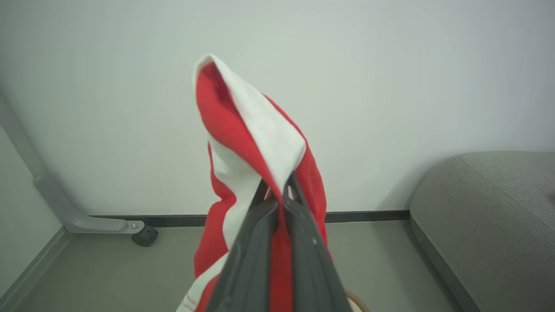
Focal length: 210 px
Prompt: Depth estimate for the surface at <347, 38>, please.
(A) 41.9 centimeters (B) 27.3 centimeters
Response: (A)

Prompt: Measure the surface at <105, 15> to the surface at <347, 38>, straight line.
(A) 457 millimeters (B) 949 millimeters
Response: (A)

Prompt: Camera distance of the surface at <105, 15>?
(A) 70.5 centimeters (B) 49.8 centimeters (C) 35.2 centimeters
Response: (C)

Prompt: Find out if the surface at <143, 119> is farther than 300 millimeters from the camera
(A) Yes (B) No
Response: (A)

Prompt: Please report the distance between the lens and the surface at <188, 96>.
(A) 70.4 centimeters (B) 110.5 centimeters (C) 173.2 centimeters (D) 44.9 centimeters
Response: (D)

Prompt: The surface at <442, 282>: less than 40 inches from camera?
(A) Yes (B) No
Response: (A)

